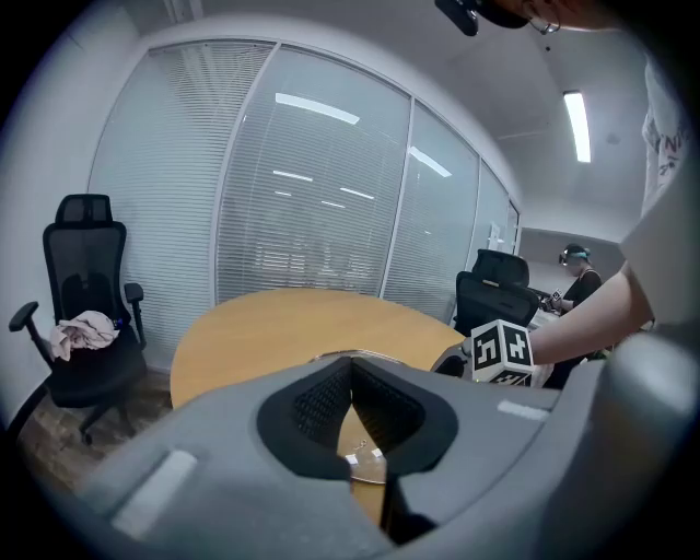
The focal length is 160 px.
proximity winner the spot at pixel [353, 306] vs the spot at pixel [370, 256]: the spot at pixel [353, 306]
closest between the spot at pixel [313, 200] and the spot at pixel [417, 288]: the spot at pixel [313, 200]
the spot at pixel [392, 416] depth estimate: 0.067 meters
